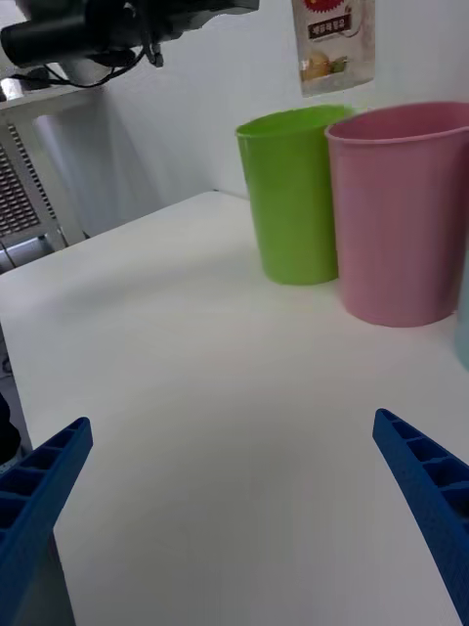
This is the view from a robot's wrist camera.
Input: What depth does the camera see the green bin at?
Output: 48.9 cm
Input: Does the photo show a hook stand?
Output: no
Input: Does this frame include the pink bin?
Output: yes
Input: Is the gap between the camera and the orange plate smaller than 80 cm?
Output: I'd need a view that shows the orange plate, and this one doesn't.
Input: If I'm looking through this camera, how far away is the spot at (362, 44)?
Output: 46.3 cm
